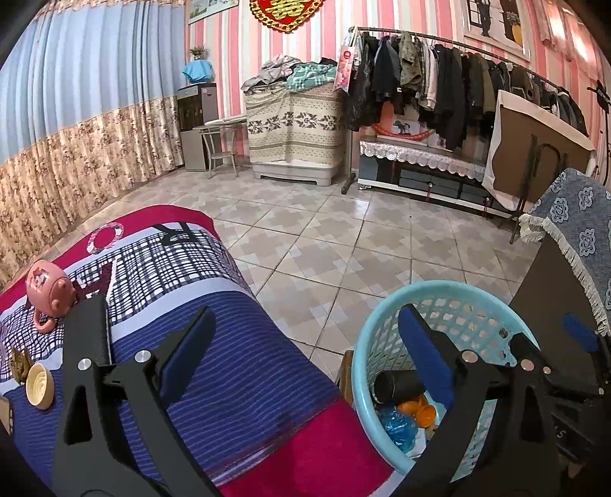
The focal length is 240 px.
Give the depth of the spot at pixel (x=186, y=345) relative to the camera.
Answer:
Depth: 80 millimetres.
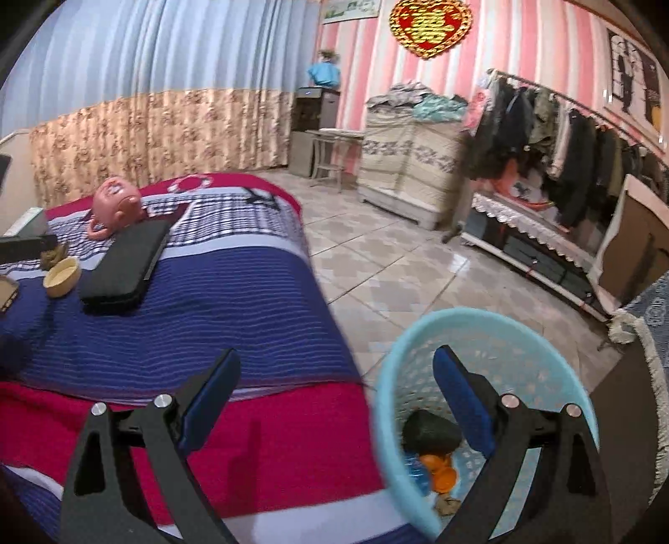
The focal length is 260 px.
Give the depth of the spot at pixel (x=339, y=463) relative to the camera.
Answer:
Depth: 117 millimetres.
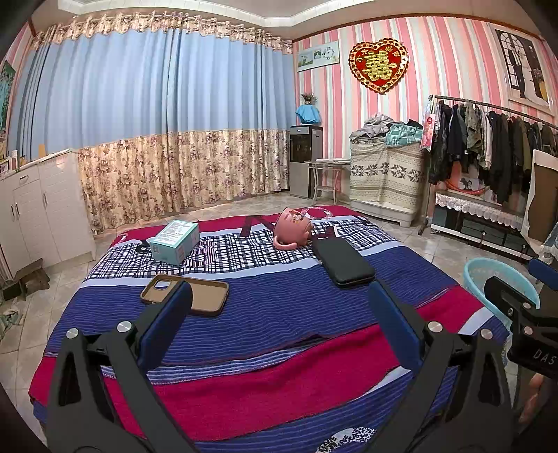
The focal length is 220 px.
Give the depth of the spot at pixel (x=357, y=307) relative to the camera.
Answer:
Depth: 286 millimetres.
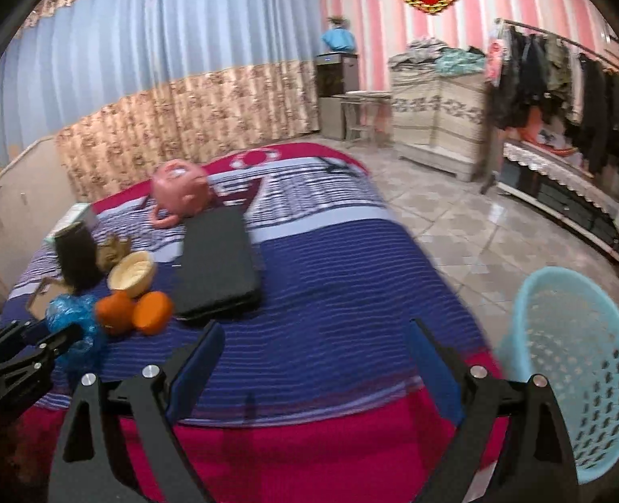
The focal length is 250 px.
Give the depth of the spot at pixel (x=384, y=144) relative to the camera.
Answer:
Depth: 2264 millimetres.
